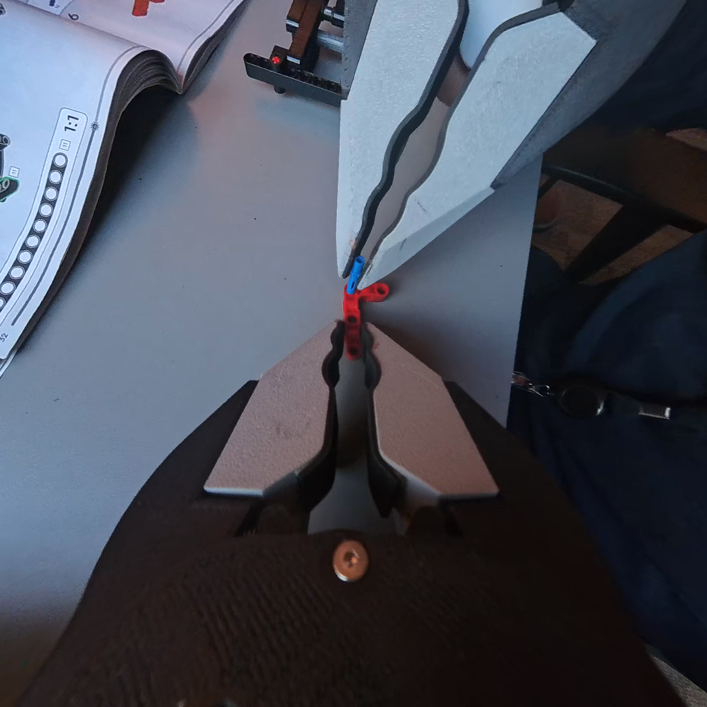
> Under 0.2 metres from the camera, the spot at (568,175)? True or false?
False
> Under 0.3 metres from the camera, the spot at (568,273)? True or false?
False
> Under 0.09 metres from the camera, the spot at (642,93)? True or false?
False
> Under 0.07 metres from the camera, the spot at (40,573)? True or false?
False
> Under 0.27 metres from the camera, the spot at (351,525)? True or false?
True
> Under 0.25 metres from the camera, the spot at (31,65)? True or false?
True
